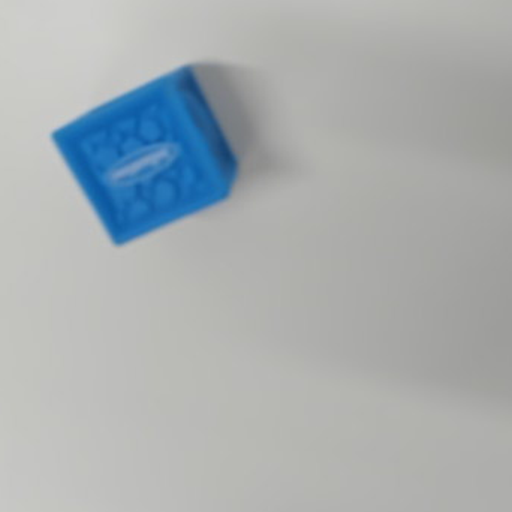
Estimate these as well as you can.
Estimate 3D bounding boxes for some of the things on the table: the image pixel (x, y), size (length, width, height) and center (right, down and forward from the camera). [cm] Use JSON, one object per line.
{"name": "blue cube", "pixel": [150, 157], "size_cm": [5.7, 5.3, 4.9], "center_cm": [-4.2, -4.6, 32.8]}

